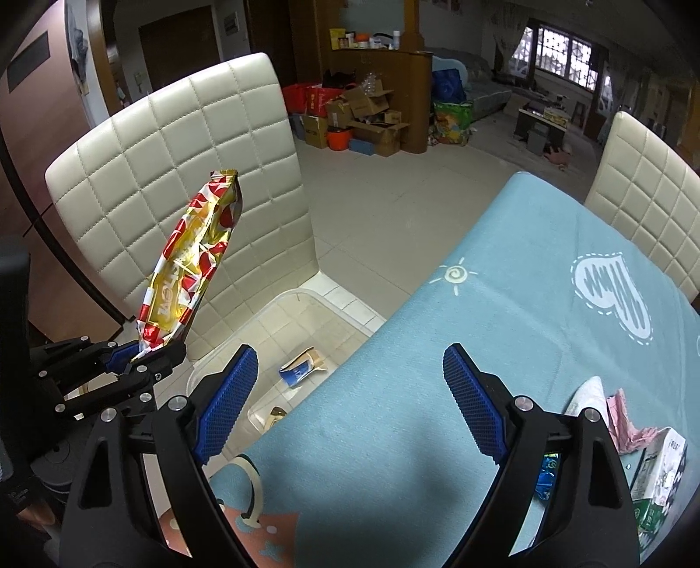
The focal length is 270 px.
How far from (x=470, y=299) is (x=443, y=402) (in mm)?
98

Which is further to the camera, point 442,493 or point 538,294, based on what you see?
point 538,294

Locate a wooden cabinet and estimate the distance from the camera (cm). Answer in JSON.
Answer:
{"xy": [372, 66], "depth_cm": 160.2}

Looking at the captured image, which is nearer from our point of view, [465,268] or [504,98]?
[465,268]

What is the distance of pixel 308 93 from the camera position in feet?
6.014

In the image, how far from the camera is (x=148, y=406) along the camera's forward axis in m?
0.091

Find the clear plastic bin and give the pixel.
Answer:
[306, 306]

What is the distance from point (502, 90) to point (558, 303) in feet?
14.555

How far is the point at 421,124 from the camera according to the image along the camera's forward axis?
181.8 centimetres

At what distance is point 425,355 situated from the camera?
200 millimetres

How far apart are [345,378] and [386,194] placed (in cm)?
157.1

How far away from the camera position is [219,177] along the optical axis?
0.210 m

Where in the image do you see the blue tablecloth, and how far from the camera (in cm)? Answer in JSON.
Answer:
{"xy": [503, 332], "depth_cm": 20.4}

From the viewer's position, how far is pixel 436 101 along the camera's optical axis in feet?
6.271

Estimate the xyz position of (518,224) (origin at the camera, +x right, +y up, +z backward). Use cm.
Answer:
(21.4, 7.1, -28.9)

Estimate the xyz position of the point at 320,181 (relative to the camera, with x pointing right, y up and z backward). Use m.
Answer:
(-0.199, 0.683, -1.769)

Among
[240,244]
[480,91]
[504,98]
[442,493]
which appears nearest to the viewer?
[442,493]

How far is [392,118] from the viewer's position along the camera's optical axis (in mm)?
1781

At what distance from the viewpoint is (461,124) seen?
195.3cm

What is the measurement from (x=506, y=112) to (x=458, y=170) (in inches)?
101.93
